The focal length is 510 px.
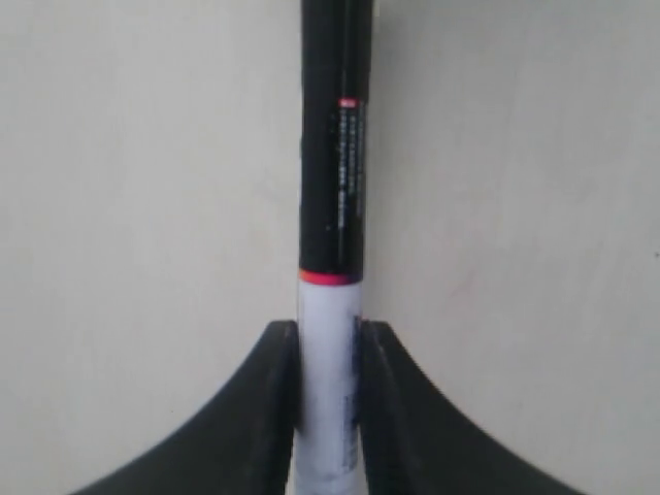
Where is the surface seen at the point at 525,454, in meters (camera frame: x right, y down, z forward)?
(0.052, 0.061, 0.136)

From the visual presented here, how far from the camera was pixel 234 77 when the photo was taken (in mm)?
144

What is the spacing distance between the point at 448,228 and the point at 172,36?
0.317ft

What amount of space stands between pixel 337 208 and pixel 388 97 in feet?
0.14

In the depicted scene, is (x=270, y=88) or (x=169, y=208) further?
(x=169, y=208)

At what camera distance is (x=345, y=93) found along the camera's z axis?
9.6 cm

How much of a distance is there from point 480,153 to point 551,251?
2.8 cm

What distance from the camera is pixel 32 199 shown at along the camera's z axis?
195mm

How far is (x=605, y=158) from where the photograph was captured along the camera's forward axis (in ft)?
0.36

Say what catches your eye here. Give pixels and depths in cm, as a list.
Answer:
- marker (333, 155): 9.7 cm

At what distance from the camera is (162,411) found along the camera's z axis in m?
0.19

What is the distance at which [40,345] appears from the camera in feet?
0.71

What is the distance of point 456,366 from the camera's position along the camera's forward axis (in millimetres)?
138

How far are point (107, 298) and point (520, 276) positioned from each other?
0.15 metres

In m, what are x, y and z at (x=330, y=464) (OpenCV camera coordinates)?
(0.001, 0.049, 0.105)

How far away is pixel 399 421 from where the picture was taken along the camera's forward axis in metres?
0.08

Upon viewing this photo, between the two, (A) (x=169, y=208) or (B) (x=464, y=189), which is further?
(A) (x=169, y=208)

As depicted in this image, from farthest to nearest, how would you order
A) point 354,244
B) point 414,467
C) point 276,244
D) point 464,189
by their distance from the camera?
point 276,244 → point 464,189 → point 354,244 → point 414,467
